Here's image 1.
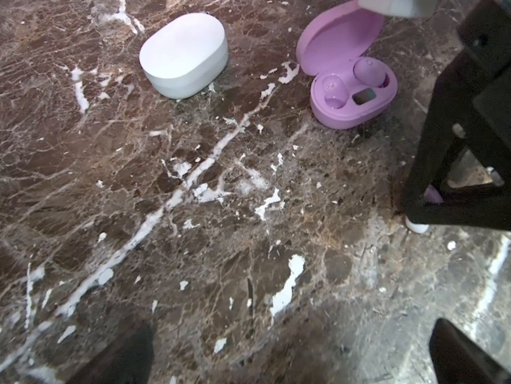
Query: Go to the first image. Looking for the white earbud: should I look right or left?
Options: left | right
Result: right
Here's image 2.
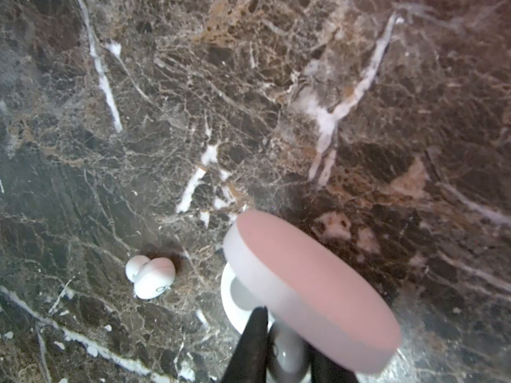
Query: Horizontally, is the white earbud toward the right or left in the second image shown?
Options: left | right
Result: left
